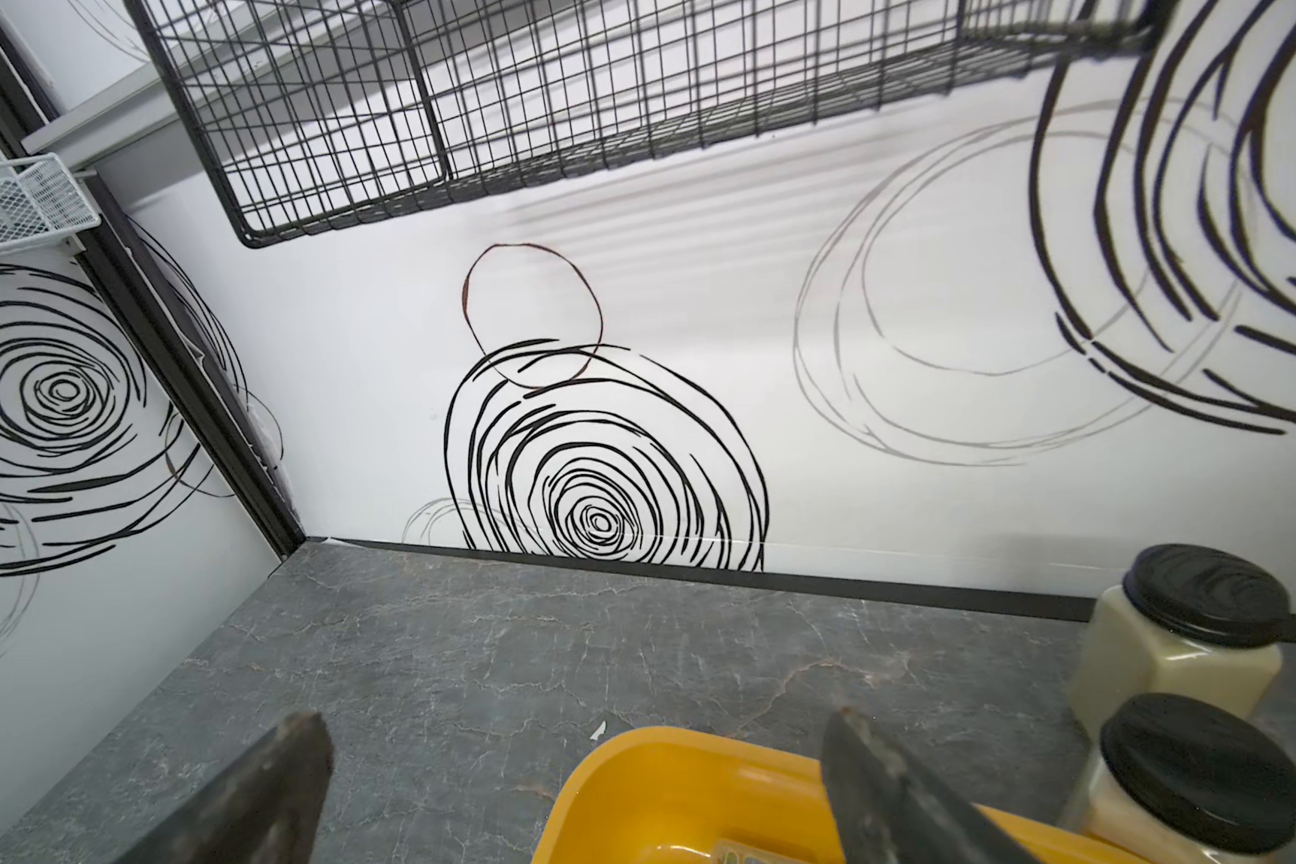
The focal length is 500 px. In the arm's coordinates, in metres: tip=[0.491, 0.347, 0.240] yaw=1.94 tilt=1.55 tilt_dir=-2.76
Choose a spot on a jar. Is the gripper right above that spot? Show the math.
Jar: at (1169, 744)
Going straight down, the gripper lands: below the picture
Offset right in the picture ≈ 0.173 m
Offset up in the picture ≈ 0.046 m
Picture right, in the arm's axes = (cos(yaw), sin(yaw)) = (cos(1.94), sin(1.94)) = (-0.361, 0.933)
Picture up, in the arm's axes = (-sin(yaw), cos(yaw)) = (-0.933, -0.361)
Move = offset right · picture right + offset up · picture up = 0.173 · (-0.361, 0.933) + 0.046 · (-0.933, -0.361) = (-0.105, 0.145) m
Target = tip + move = (0.491, 0.347) + (-0.105, 0.145) = (0.386, 0.492) m
Distance to move = √((-0.105)² + 0.145²) = 0.179 m
Lined up (within 0.02 m)? 0.179 ≥ 0.02, so no
